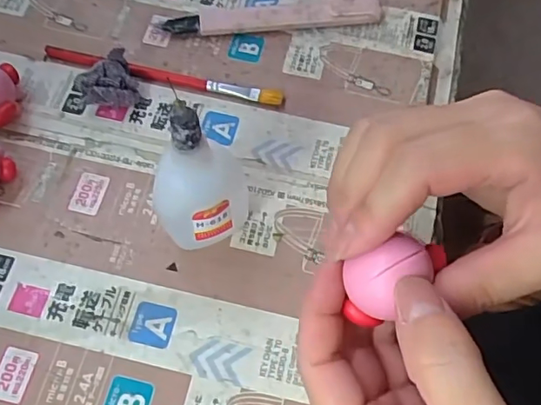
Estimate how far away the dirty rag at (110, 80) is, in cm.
30.6
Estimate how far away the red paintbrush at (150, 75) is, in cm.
32.0
